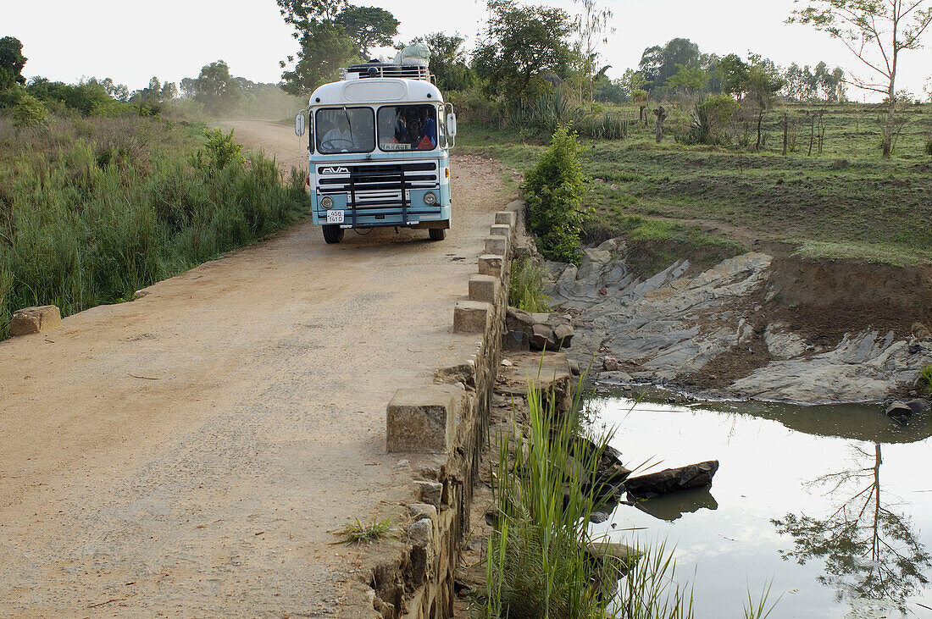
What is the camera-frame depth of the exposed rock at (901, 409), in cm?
903.1
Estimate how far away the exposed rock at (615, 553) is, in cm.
532.2
